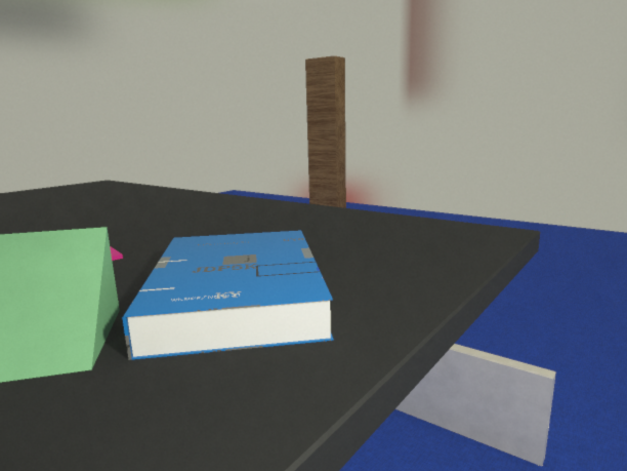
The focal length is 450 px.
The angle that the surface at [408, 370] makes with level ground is 90°.
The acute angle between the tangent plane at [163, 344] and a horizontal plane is 90°.
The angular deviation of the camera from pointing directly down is 75°.
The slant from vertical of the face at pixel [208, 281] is 90°.
